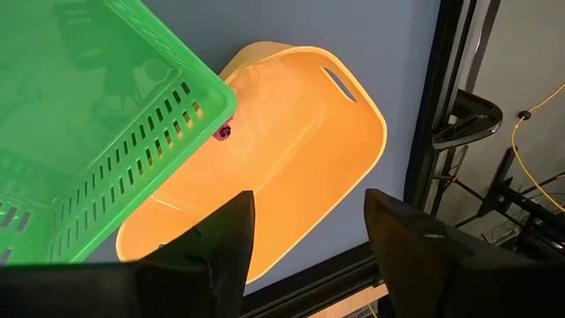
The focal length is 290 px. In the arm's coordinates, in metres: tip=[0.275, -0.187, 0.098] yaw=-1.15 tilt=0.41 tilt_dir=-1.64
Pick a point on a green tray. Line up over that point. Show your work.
Green tray: at (116, 102)
Going straight down, the gripper lands at: (240, 109)
Error right in the picture ≈ -0.071 m
Error up in the picture ≈ 0.015 m
Picture right, in the arm's axes = (cos(yaw), sin(yaw)) = (cos(-1.15), sin(-1.15)) = (0.408, -0.913)
Picture up, in the arm's axes = (-sin(yaw), cos(yaw)) = (0.913, 0.408)
Move = error right * picture right + error up * picture up = -0.071 * (0.408, -0.913) + 0.015 * (0.913, 0.408) = (-0.015, 0.071) m
Goal = tip + move = (0.275, -0.187) + (-0.015, 0.071) = (0.260, -0.116) m
Distance to move = sqrt((-0.015)^2 + 0.071^2) = 0.073 m
Already lined up (within 0.02 m)? 0.073 >= 0.02, so no
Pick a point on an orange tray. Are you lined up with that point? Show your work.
Orange tray: at (301, 150)
Going straight down, the gripper lands at: (240, 109)
Error right in the picture ≈ 0.044 m
Error up in the picture ≈ -0.038 m
Picture right, in the arm's axes = (cos(yaw), sin(yaw)) = (cos(-1.15), sin(-1.15)) = (0.408, -0.913)
Picture up, in the arm's axes = (-sin(yaw), cos(yaw)) = (0.913, 0.408)
Move = error right * picture right + error up * picture up = 0.044 * (0.408, -0.913) + (-0.038) * (0.913, 0.408) = (-0.017, -0.056) m
Goal = tip + move = (0.275, -0.187) + (-0.017, -0.056) = (0.258, -0.243) m
Distance to move = sqrt((-0.017)^2 + (-0.056)^2) = 0.059 m
Lined up (within 0.02 m)? 0.059 >= 0.02, so no
